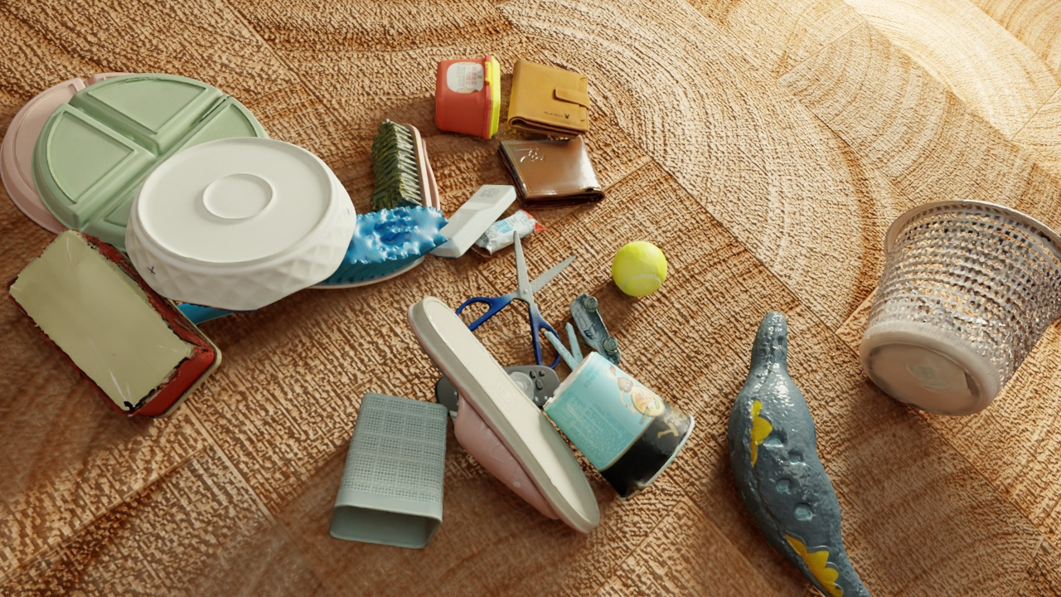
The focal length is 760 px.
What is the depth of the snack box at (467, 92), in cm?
95.5
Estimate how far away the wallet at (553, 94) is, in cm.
101.5
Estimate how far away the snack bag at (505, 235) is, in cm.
89.2
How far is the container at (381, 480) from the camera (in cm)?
68.2
